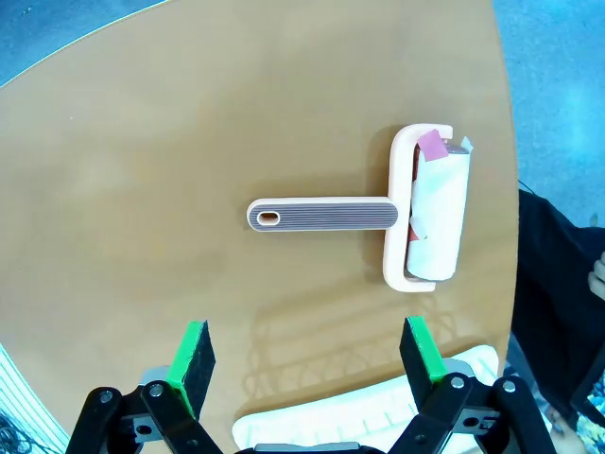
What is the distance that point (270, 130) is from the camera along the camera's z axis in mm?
237

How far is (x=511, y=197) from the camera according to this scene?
0.276 meters

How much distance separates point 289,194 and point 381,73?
11.5cm

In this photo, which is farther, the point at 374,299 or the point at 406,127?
the point at 374,299

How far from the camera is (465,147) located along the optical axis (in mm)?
255

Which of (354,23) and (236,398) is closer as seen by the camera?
(354,23)

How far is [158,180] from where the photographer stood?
23.9 cm

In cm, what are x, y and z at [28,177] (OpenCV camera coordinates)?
(-23.2, -4.7, 22.3)

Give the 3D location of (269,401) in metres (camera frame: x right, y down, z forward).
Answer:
(-0.033, 0.172, 0.320)

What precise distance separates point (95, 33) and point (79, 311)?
241 mm

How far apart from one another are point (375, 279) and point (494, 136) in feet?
0.536

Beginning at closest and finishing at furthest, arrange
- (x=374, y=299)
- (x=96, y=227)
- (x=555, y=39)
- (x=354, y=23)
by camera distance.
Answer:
(x=354, y=23) < (x=96, y=227) < (x=374, y=299) < (x=555, y=39)

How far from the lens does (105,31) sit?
196mm

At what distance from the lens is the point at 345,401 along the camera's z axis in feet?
1.061

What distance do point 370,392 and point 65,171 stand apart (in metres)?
0.352

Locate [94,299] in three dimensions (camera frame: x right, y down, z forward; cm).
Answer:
(-18.6, 6.0, 26.5)

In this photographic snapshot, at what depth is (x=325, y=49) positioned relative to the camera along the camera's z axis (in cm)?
22.2

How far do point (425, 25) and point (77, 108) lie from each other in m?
0.278

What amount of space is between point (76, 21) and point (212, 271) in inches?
42.09

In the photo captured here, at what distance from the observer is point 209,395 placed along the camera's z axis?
0.310 meters

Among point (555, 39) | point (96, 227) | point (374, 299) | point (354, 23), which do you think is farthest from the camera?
point (555, 39)

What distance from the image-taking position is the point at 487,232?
0.284 m

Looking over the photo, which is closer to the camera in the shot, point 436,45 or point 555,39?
point 436,45
